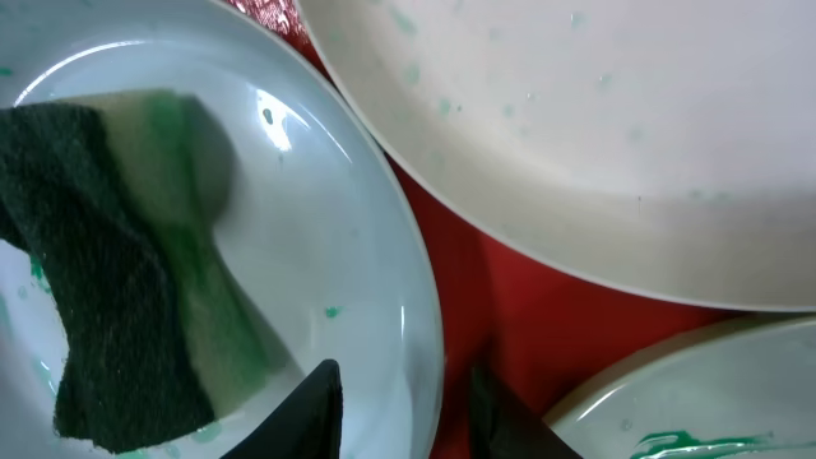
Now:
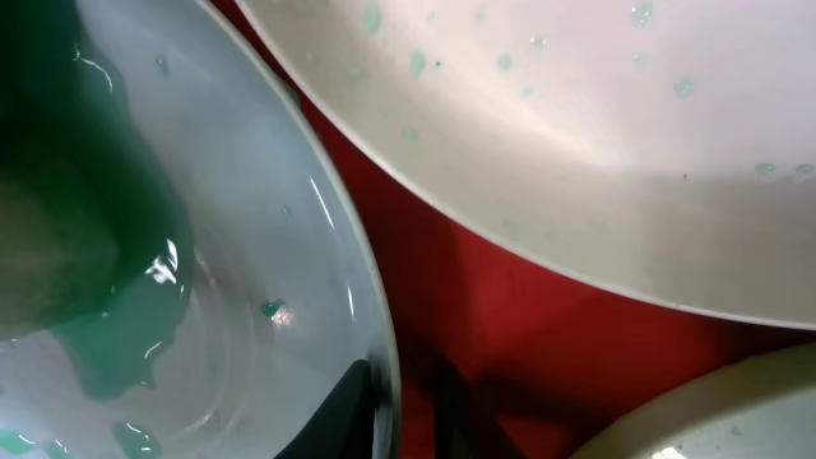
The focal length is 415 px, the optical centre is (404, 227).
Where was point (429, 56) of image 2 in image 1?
[452, 103]
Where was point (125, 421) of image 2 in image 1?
hidden
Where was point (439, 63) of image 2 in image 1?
[460, 108]
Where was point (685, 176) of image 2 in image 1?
[639, 198]
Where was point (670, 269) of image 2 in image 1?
[625, 264]
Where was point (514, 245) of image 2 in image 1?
[512, 241]
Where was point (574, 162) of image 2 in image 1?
[558, 185]
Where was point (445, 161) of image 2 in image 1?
[464, 180]
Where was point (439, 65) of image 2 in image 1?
[460, 110]
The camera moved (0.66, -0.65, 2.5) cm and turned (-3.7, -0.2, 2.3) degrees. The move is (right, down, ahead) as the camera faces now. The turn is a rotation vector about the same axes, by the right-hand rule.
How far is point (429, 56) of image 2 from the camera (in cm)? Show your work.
Same point in image 1: (452, 103)
Lens distortion: small
Corrected for the turn = (452, 103) rotated by (3.7, 0.2, -2.3) degrees = (449, 71)
Shift in x = 449 - 429 = 20 px
Pixels from centre = 449 - 404 = 45 px
Depth = (focal length × move right - pixels from centre × move ahead) / shift = (415 × 0.66 - 45 × 2.5) / 20 = (273.9 - 112.5) / 20 = 161.4 / 20 = 8.1 cm
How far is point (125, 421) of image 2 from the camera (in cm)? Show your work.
Same point in image 1: hidden, so can't triangulate
Depth ≈ 12.0 cm
